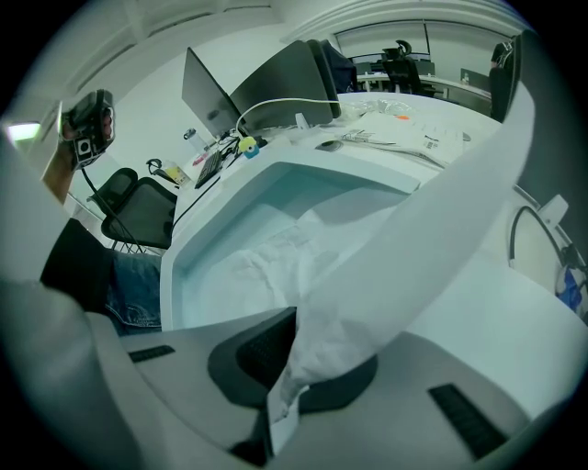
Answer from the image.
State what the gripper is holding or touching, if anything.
A thin, crumpled white sheet
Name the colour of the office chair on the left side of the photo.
Black
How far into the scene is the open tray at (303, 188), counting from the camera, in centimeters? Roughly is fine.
22 centimetres
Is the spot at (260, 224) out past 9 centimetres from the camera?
yep
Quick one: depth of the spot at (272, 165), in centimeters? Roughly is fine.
20 centimetres
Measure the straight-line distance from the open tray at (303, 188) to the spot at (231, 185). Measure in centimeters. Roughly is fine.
12 centimetres
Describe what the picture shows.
A fisheye view from a gripper shows a thin white sheet of material over a white open container on a desk, with monitors, a keyboard and office chairs in the background.
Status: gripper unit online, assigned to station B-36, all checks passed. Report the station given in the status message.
The assigned station is B-36.
